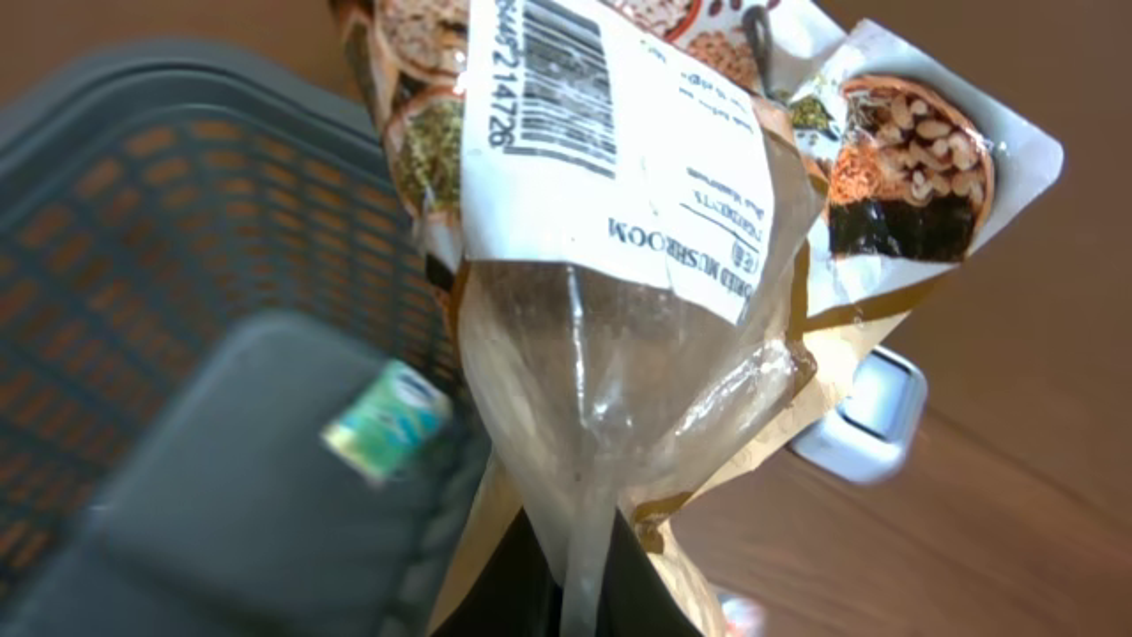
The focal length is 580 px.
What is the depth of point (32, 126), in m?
0.268
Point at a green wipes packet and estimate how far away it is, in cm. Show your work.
Location: (398, 414)
Endpoints: (349, 464), (427, 382)
Size in the image = √((427 − 349)² + (464 − 382)²) = 113 px
True size ≈ 7.4 cm
Distance = focal length × true size ÷ size in the image = 580 × 7.4 ÷ 113 = 38.0 cm
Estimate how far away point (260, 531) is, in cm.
43.8
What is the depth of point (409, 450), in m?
0.383
